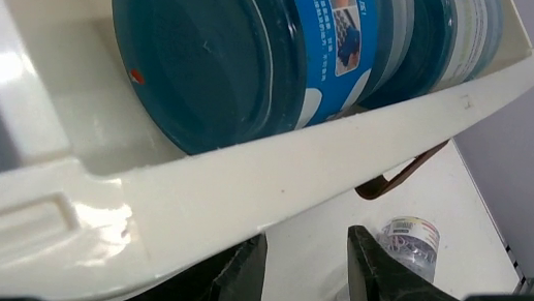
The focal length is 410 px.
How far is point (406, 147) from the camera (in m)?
0.116
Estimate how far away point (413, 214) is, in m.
0.491
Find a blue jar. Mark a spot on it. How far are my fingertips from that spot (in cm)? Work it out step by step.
Where the fingertips would meet: at (305, 233), depth: about 14.9 cm
Blue jar: at (252, 36), depth: about 8.8 cm
Ahead = object depth - fingertip depth = 8.8 - 14.9 = -6.1 cm
Right of the fingertips: about -0.9 cm
Down from the fingertips: about -5.0 cm
Straight-line distance = sqrt(ahead^2 + right^2 + down^2) = sqrt((-6.1)^2 + (-0.9)^2 + (-5.0)^2) = 7.9 cm
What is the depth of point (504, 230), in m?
0.688
